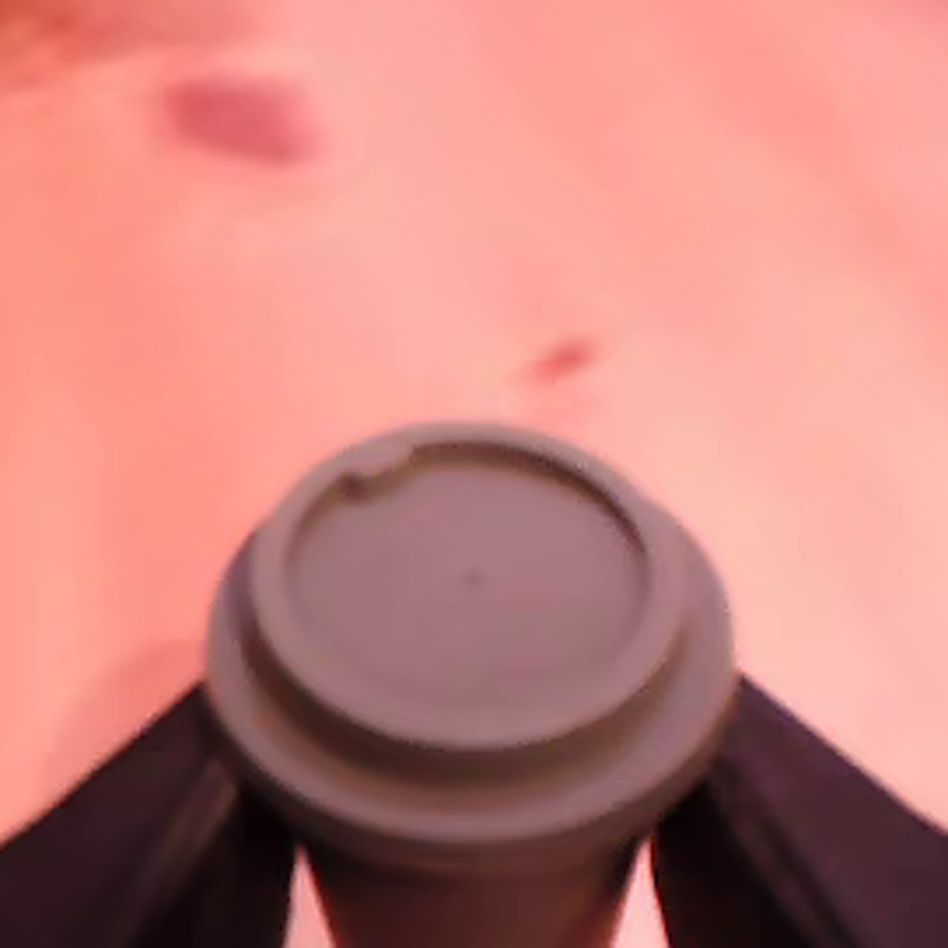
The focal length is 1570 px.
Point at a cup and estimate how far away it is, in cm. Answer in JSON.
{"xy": [470, 645], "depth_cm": 10.0}
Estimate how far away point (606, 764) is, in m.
0.10
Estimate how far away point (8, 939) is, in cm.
8.1
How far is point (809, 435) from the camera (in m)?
0.22
